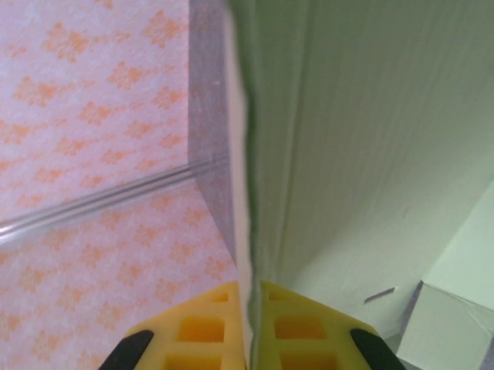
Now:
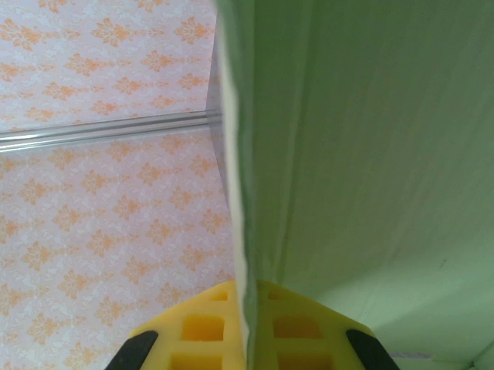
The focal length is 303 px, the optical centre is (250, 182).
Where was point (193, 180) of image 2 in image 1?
[189, 232]
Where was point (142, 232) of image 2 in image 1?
[149, 294]
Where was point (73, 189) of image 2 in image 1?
[72, 267]
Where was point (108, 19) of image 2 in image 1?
[91, 103]
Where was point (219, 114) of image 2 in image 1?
[203, 163]
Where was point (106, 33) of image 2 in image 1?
[90, 115]
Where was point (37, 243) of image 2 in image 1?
[43, 331]
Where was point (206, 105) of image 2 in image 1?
[188, 158]
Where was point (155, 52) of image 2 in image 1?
[136, 122]
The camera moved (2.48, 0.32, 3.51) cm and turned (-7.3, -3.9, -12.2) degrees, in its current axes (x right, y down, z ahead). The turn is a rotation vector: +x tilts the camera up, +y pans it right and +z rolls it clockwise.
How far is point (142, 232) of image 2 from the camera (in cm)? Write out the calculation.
Same point in image 1: (149, 294)
Lens distortion: small
Without the rotation = (149, 294) rotated by (7.3, 3.9, 12.2) degrees = (158, 230)
Parallax in x = 158 - 142 = 16 px
Pixels from centre = 158 - 250 = -92 px
Depth = (focal length * move right - pixels from centre * move ahead) / parallax = (303 * 2.48 - (-92) * 3.51) / 16 = (751.44 - (-322.92)) / 16 = 1074.36 / 16 = 67.1 cm
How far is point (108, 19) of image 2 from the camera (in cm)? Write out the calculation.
Same point in image 1: (91, 103)
Lens distortion: small
Without the rotation = (91, 103) rotated by (7.3, 3.9, 12.2) degrees = (134, 33)
Parallax in x = 134 - 108 = 26 px
Pixels from centre = 134 - 250 = -116 px
Depth = (focal length * move right - pixels from centre * move ahead) / parallax = (303 * 2.48 - (-116) * 3.51) / 26 = (751.44 - (-407.16)) / 26 = 1158.6 / 26 = 44.6 cm
